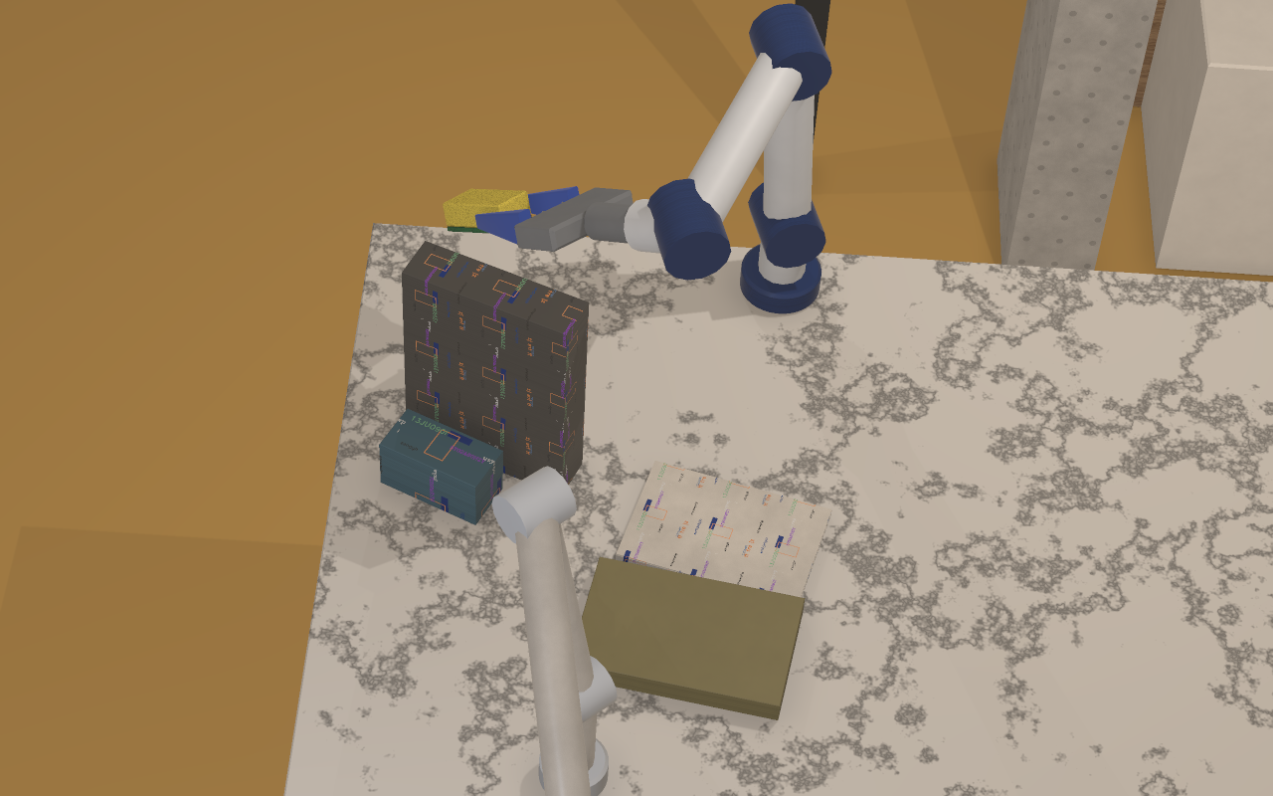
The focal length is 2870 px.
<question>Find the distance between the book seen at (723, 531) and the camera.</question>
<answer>3.31 m.</answer>
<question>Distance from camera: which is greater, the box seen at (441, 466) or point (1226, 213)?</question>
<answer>Point (1226, 213).</answer>
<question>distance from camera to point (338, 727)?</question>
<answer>3.12 m.</answer>
